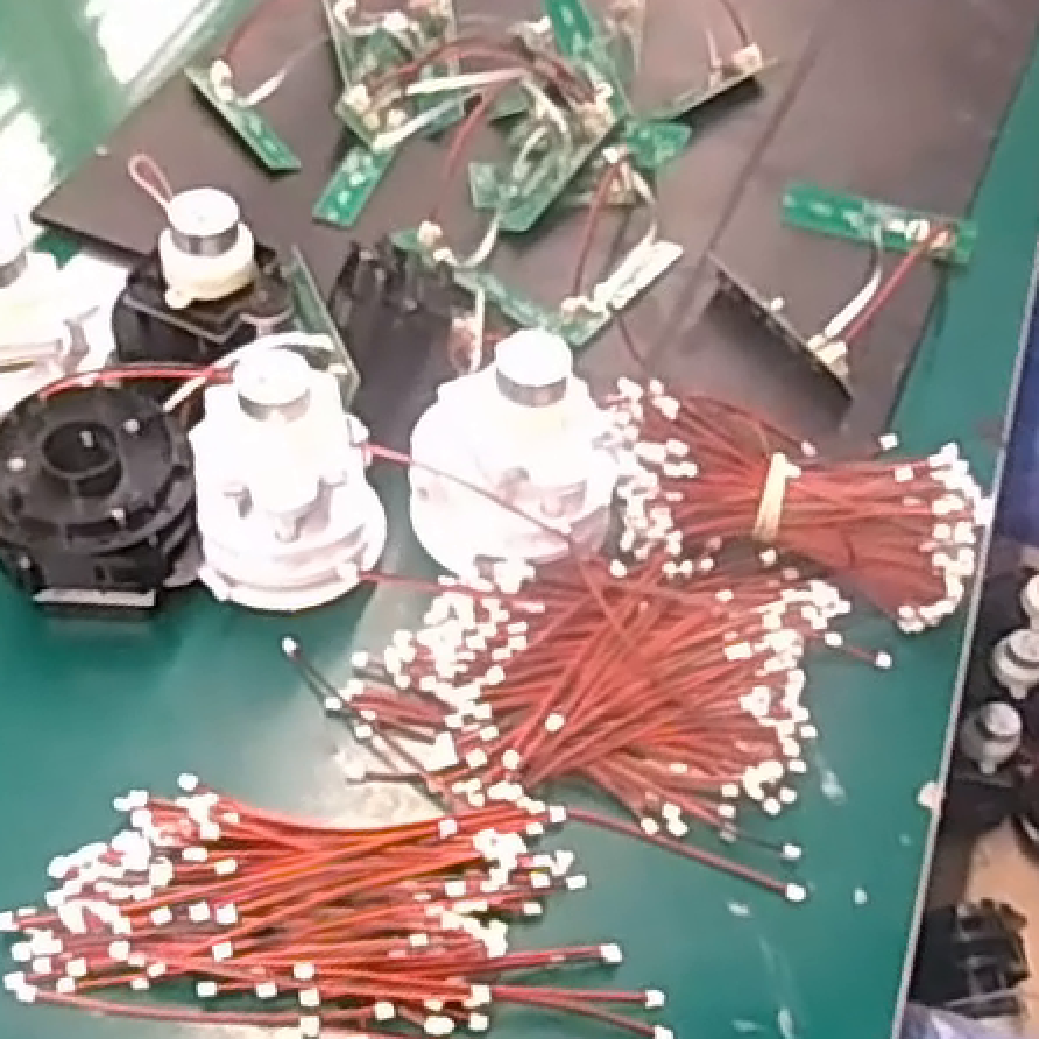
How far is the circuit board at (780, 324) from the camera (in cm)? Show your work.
Edge pixels: (712, 276), (848, 379)
True size ≈ 6.8 cm
Apparent size = sqrt((848 - 712)^2 + (379 - 276)^2) = 171 px
Focal length ≈ 1390 px
Depth = focal length * true size / apparent size = 1390 * 6.8 / 171 = 55.3 cm
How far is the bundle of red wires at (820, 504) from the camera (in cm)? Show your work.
Edge pixels: (623, 475), (983, 549)
True size ≈ 12.9 cm
Apparent size = sqrt((983 - 623)^2 + (549 - 475)^2) = 368 px
Depth = focal length * true size / apparent size = 1390 * 12.9 / 368 = 48.7 cm
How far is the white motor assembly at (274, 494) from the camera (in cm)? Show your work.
Edge pixels: (286, 344), (286, 613)
True size ≈ 9.0 cm
Apparent size = 613 - 344 = 269 px
Depth = focal length * true size / apparent size = 1390 * 9.0 / 269 = 46.5 cm
